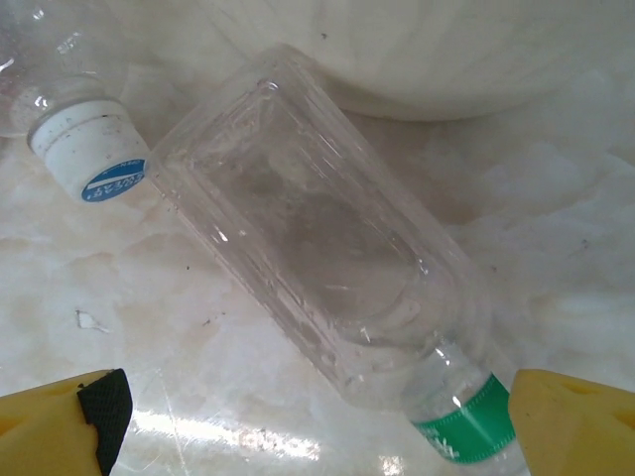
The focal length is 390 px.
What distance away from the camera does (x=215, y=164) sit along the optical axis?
163mm

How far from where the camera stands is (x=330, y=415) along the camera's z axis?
0.164 m

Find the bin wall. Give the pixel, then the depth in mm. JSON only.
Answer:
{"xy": [446, 50], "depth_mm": 91}

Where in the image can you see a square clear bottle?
(317,287)

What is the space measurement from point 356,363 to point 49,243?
5.52 inches

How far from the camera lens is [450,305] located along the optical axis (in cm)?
16.2

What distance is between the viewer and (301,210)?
163mm

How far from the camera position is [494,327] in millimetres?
163

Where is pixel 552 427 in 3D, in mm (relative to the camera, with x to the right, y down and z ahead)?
(48, 38, 78)

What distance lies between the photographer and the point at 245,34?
161 millimetres

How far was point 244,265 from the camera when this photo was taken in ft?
0.537

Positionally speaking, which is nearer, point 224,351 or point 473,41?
point 473,41

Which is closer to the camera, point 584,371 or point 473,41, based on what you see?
point 473,41

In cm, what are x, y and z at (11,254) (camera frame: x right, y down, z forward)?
(-13.1, 0.5, 16.5)

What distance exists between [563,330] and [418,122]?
10.6 cm

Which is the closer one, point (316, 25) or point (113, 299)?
point (316, 25)

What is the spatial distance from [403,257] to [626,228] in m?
0.094

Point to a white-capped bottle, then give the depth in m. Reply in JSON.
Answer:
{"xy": [89, 149], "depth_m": 0.117}

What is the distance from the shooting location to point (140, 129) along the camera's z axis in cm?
16.3

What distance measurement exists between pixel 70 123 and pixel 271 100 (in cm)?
7.5
